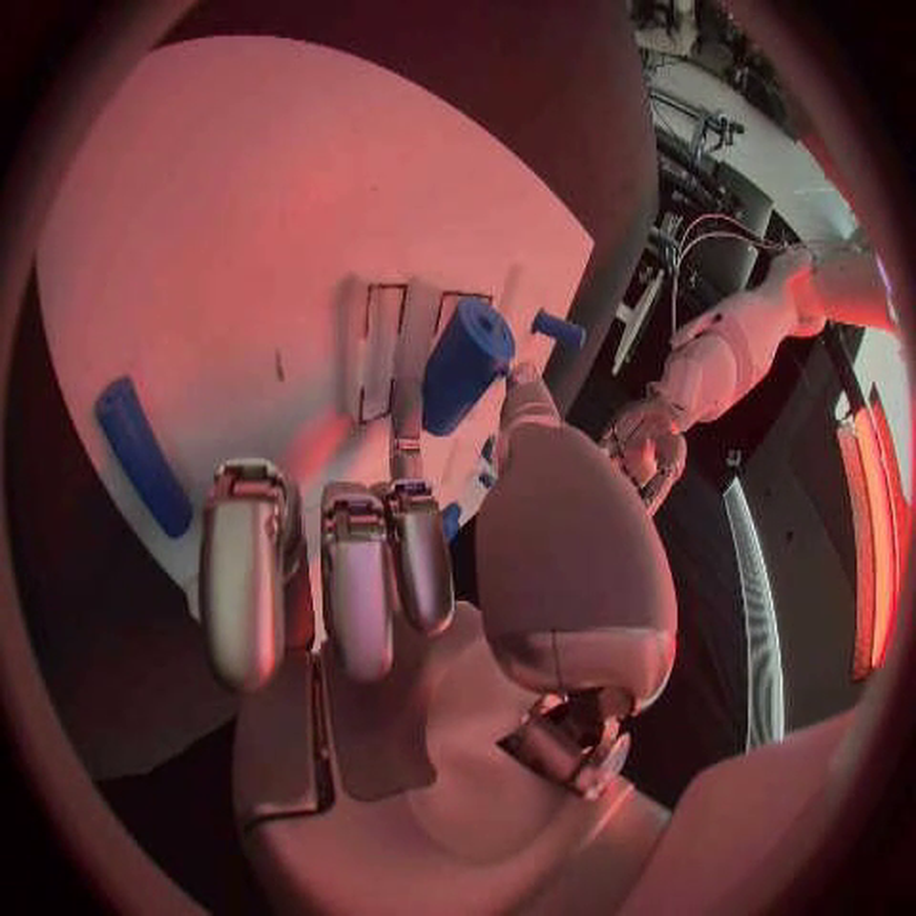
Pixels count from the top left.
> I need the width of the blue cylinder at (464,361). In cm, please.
3.2 cm.
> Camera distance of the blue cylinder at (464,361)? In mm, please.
112 mm.
